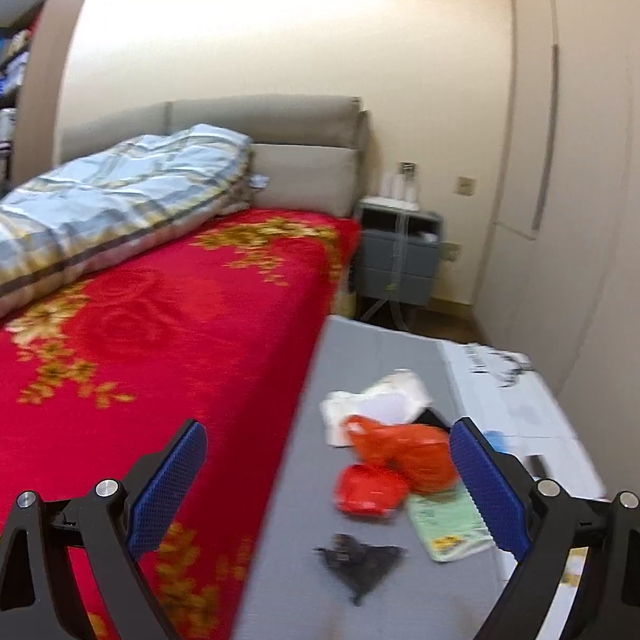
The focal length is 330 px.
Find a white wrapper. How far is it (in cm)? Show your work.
Pixel: (379, 402)
Endpoints: (324, 424), (426, 389)
Span in pixels = sqrt((426 - 324)^2 + (424 - 389)^2) = 108 px
True span ≈ 14.0 cm
Distance = focal length * true span / span in pixels = 330 * 14.0 / 108 = 42.8 cm
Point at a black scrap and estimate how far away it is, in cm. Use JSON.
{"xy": [359, 559], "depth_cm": 24.0}
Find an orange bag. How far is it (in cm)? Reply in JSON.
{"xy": [403, 454], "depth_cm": 31.3}
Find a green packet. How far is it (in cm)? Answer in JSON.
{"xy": [450, 521], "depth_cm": 29.3}
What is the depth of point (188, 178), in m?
0.788
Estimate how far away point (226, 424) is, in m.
0.257
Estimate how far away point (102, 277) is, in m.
0.432
